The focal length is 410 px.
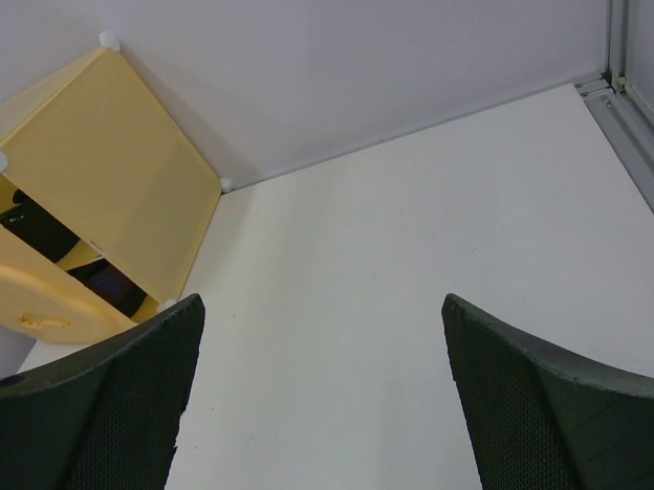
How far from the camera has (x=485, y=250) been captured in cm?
52.2

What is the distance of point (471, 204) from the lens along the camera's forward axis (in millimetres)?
585

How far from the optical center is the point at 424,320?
1.615ft

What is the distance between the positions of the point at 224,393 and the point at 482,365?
0.506 meters

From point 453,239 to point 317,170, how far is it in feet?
1.172

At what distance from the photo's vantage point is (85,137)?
2.040 feet

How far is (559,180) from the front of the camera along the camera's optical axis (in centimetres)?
54.5

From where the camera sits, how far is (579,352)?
39.8 cm

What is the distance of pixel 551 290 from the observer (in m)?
0.450

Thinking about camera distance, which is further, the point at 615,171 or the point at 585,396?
the point at 615,171

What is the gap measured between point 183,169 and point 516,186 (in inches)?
24.01

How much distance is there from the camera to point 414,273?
546 mm

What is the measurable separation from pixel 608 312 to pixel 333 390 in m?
0.304

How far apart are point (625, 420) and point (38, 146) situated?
2.217 feet

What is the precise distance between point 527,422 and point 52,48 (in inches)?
37.51

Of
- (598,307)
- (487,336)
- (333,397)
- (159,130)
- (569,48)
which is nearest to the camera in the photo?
(487,336)

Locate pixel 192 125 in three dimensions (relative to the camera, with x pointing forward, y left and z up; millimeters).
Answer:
(844, 279, 249)

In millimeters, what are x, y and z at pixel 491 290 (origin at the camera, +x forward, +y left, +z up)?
(482, -193, -54)

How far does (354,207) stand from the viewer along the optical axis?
2.271 feet

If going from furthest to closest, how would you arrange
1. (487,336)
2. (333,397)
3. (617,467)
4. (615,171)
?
(615,171) > (333,397) > (487,336) > (617,467)

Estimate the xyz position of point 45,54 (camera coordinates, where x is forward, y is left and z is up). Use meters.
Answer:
(0.760, 0.530, 0.358)

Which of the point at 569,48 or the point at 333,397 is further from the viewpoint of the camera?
the point at 569,48

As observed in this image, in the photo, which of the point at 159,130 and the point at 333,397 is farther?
the point at 159,130
